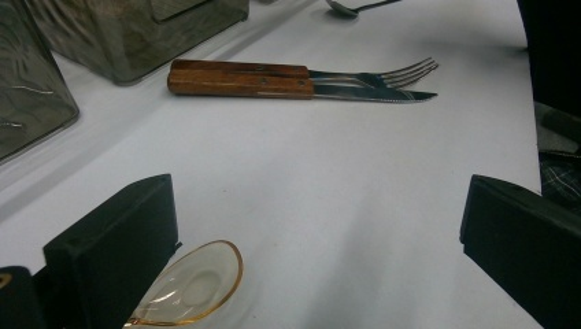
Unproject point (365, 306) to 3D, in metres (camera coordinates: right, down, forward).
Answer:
(0.033, 0.062, 0.130)

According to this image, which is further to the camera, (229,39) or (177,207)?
(229,39)

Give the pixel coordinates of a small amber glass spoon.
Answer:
(191, 288)

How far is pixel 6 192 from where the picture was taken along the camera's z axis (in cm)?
14.1

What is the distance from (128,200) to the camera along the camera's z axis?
0.065 m

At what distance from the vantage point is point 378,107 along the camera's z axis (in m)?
0.224

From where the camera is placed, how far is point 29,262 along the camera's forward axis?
122mm

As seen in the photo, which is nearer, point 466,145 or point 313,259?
point 313,259

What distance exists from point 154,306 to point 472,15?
462mm

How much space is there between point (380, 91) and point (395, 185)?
9.0 centimetres

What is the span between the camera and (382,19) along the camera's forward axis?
33.1 cm

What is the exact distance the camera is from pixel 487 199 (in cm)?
8.0

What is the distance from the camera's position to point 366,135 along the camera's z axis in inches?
7.99

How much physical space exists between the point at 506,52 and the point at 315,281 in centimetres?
33.8

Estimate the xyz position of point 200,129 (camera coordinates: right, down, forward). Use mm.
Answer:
(-56, -22, 185)

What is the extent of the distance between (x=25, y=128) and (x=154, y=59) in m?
0.088

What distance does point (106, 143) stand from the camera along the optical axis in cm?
16.8

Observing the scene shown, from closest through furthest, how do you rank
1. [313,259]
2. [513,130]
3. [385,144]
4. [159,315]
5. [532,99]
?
[159,315], [313,259], [385,144], [513,130], [532,99]
